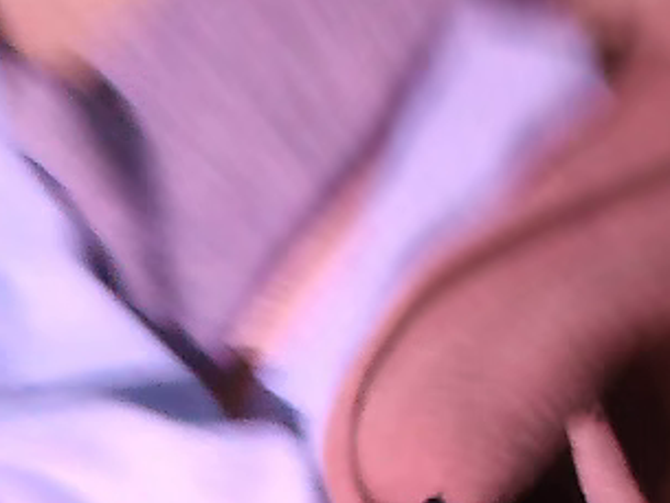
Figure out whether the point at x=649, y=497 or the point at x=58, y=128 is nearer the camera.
the point at x=649, y=497
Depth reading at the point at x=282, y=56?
~240 mm
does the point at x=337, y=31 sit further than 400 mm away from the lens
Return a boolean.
false
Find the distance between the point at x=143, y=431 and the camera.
~243 mm
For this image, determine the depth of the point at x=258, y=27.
~242 mm
